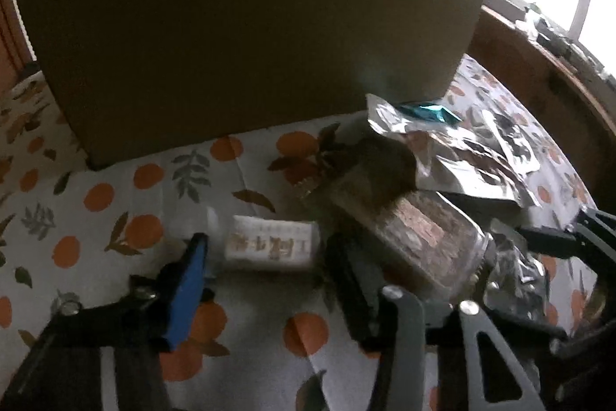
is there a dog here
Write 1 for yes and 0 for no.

0

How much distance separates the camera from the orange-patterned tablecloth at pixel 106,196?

142 mm.

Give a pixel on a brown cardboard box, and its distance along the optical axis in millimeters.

247,41, 125 mm

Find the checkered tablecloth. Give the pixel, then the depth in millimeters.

No checkered tablecloth in this image.

